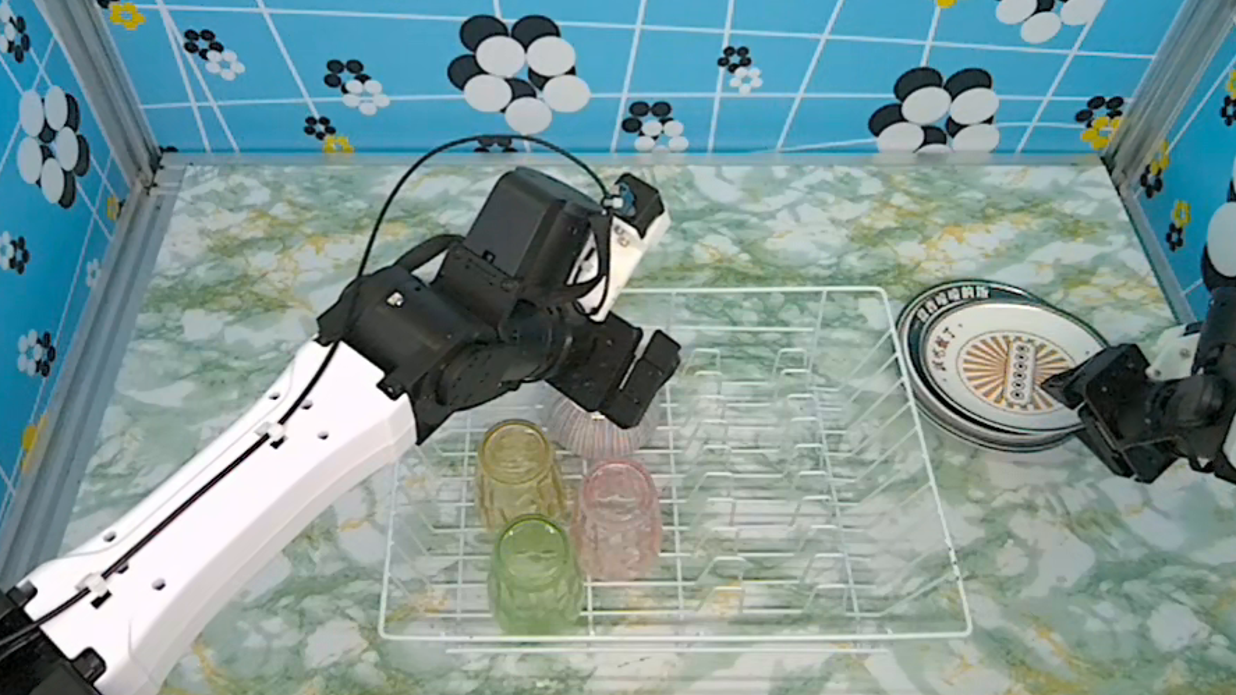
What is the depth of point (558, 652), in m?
0.86
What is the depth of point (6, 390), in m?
1.04
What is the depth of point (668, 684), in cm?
85.0
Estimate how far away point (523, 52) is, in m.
1.16
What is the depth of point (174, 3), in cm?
109.6
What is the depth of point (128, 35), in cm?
112.4
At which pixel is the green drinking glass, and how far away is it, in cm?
(538, 588), 79.1 cm
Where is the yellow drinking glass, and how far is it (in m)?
(519, 474), 0.843 m
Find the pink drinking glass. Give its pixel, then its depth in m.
(619, 518), 0.829 m
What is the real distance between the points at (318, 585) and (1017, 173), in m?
0.90
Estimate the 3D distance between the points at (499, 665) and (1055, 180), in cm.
84.0
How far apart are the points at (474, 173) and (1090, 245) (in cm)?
70.3
